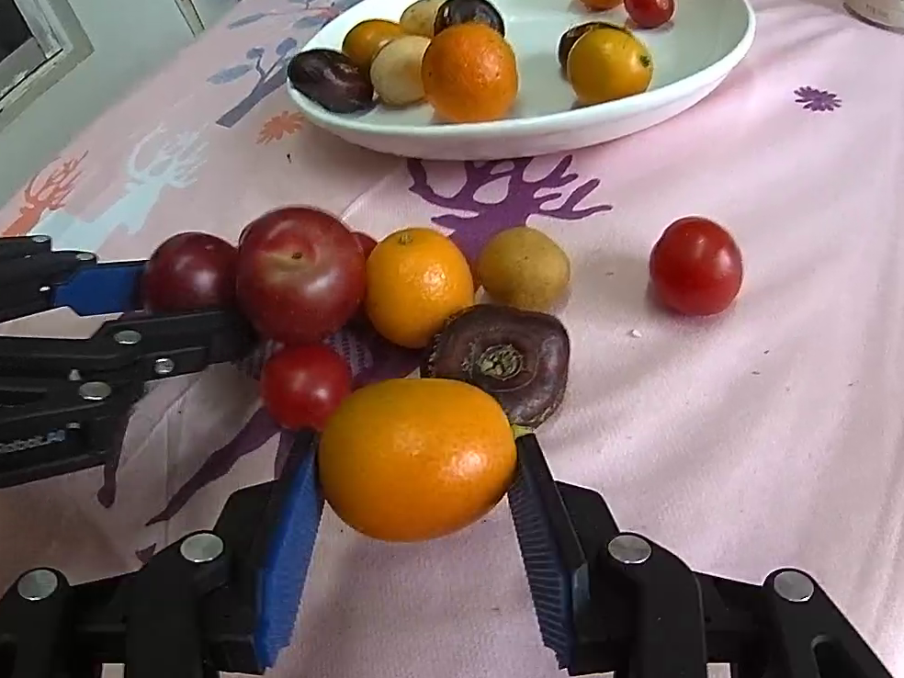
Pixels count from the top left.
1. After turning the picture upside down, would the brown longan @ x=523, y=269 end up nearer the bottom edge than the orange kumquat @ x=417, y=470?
Yes.
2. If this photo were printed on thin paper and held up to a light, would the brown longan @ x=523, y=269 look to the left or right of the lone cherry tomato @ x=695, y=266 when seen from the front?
Left.
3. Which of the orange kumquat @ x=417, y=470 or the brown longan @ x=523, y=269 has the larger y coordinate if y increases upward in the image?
The brown longan.
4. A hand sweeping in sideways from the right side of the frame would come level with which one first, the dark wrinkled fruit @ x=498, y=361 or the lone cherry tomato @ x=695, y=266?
The lone cherry tomato.
